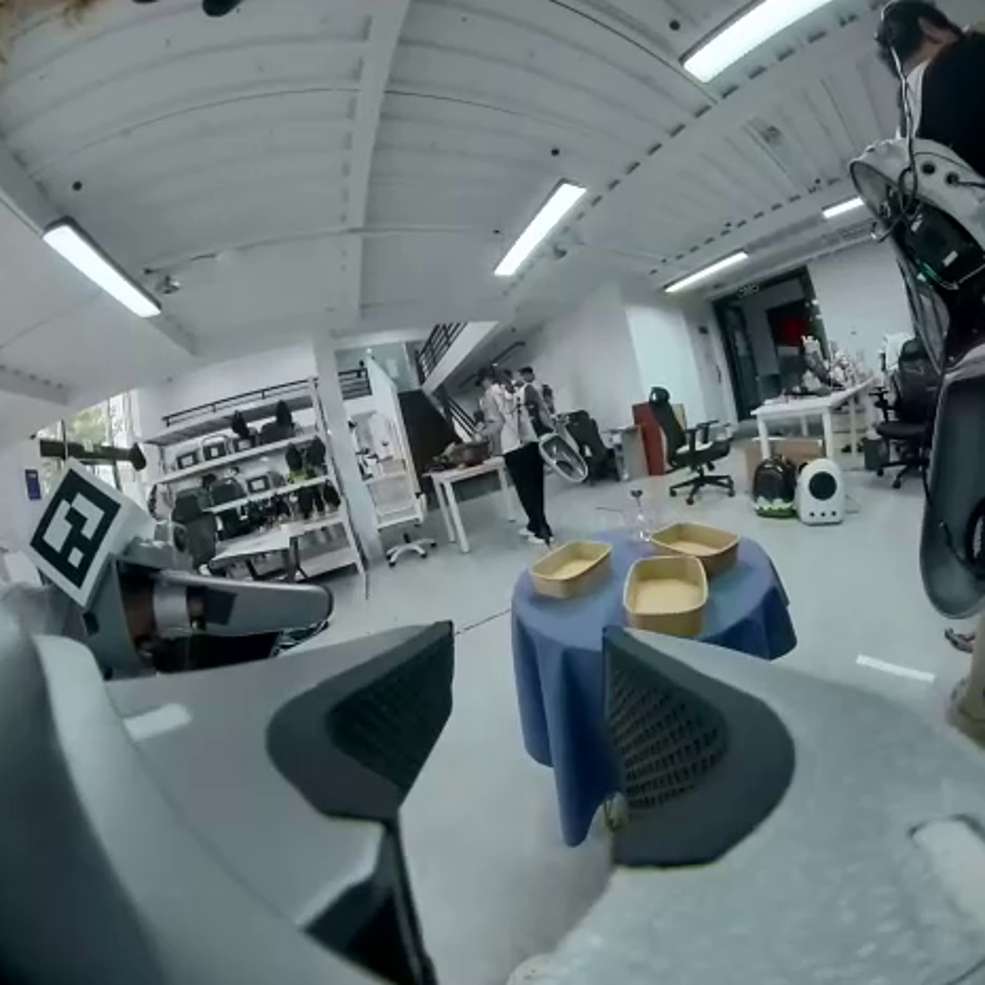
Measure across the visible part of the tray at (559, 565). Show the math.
Physical size ≈ 14.9 cm
Edge pixels: (531, 570), (607, 570)
Apparent size = 607 - 531 = 76 px
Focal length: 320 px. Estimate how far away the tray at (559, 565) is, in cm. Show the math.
Depth = focal length × physical size / apparent size = 320 × 14.9 / 76 = 62.7 cm
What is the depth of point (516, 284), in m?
3.587
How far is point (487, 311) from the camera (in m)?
3.849
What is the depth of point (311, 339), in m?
2.973
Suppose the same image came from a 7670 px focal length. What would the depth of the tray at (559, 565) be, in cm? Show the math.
Depth = focal length × physical size / apparent size = 7670 × 14.9 / 76 = 1503.7 cm
